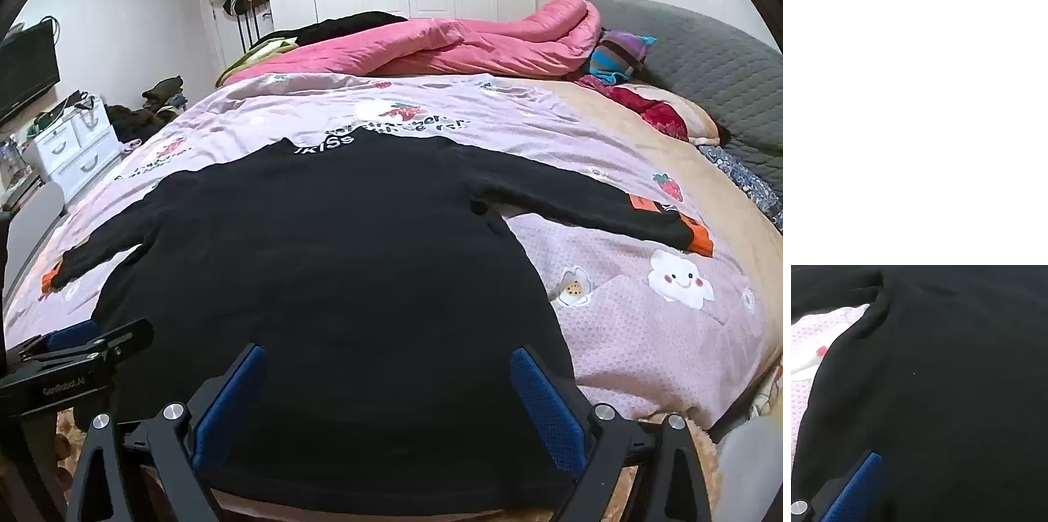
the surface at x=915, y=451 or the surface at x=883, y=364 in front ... The surface at x=915, y=451.
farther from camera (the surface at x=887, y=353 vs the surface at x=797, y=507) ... The surface at x=887, y=353.
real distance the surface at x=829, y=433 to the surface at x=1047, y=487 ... 132 millimetres.
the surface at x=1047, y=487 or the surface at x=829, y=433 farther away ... The surface at x=829, y=433.
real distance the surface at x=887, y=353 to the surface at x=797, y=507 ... 130 millimetres.
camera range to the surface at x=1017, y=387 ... 169 millimetres.
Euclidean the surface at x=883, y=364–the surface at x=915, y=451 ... 66 millimetres.
